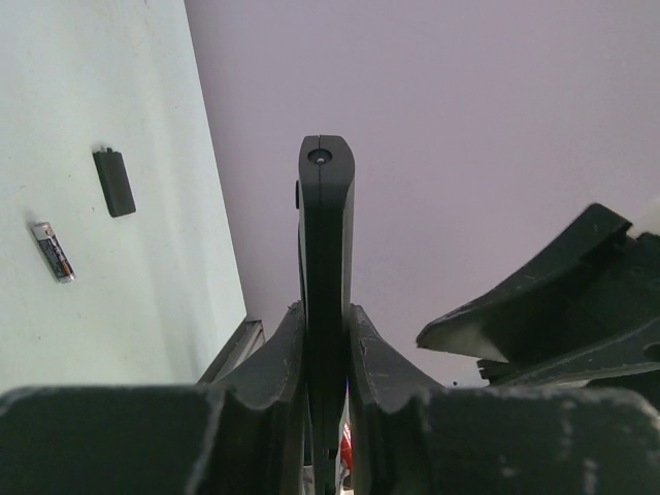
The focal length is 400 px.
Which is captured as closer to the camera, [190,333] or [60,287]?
[60,287]

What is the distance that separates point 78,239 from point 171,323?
15.6cm

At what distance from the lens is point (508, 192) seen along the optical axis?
2.458ft

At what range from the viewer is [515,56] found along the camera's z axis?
27.85 inches

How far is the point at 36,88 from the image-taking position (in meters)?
0.28

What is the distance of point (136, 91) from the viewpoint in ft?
1.41

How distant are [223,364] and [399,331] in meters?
0.37

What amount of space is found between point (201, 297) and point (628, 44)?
2.713 feet

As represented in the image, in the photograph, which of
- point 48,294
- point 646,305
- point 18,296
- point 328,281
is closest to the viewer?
point 328,281

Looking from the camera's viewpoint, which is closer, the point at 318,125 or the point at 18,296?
the point at 18,296

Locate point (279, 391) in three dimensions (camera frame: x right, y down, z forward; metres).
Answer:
(-0.010, 0.026, 0.076)

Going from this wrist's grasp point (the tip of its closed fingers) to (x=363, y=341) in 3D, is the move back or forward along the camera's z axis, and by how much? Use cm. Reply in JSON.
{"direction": "back", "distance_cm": 4.3}

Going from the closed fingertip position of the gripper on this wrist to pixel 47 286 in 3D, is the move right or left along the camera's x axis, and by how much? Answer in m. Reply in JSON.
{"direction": "left", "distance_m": 0.184}

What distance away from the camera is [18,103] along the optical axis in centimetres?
25.9

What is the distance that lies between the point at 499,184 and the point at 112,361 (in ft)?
2.24

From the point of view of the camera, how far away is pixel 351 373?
3.88 inches

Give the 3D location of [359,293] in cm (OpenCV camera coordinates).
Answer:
(5.0, 8.4, 79.2)

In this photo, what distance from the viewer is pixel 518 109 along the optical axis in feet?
2.37

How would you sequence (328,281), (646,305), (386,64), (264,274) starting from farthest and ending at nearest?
1. (264,274)
2. (386,64)
3. (646,305)
4. (328,281)

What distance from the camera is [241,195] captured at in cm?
76.1

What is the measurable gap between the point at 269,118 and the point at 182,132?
0.22 metres

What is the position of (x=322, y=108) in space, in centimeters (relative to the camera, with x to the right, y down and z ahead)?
(-2.1, -25.8, 73.2)

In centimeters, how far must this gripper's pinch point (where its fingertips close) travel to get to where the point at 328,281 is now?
5.5

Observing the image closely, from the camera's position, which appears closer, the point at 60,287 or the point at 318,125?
the point at 60,287

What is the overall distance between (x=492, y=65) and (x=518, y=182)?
0.700 ft

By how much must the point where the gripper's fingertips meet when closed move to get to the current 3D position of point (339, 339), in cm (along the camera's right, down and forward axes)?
(0.3, 0.5, -4.5)

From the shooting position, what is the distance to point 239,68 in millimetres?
722
